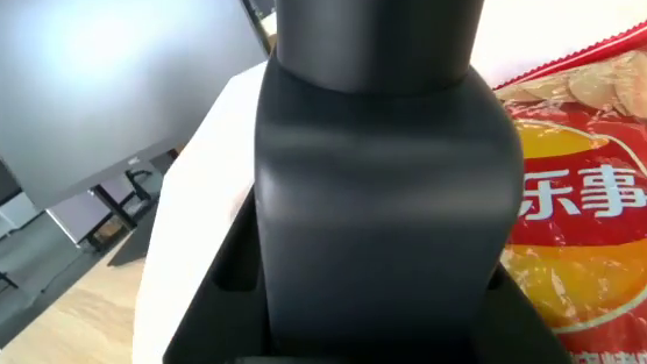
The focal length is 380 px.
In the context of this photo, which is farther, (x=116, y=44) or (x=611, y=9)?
(x=116, y=44)

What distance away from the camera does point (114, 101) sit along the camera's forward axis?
47.9cm

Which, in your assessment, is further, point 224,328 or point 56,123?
point 56,123

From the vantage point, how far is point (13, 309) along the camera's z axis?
10.301 feet

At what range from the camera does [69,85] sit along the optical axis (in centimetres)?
48.6

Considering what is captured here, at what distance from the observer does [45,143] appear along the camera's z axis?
1.748 feet

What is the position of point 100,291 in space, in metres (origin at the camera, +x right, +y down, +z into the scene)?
(-0.296, 0.146, 0.497)

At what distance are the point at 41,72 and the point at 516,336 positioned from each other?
603 millimetres

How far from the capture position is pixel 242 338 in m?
0.069

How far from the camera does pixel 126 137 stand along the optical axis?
1.622 ft

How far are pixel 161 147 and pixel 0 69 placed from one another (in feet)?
0.813

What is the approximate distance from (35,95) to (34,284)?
12.316 feet

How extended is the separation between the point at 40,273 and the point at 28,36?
3929 millimetres

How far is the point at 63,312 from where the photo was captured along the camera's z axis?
50.0cm

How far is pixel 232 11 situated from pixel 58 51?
24.4 cm

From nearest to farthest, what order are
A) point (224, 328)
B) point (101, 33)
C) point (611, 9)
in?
point (224, 328), point (611, 9), point (101, 33)

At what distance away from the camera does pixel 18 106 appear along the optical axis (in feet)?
1.705

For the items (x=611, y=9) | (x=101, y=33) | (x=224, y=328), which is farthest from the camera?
(x=101, y=33)

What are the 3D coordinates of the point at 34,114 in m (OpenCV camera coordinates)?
(-0.397, -0.093, 0.518)

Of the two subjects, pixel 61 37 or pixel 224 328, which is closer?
pixel 224 328

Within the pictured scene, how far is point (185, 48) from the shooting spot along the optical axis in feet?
1.417

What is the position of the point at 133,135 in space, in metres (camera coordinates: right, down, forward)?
(-0.246, -0.060, 0.490)

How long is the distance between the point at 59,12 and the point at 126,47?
0.298ft
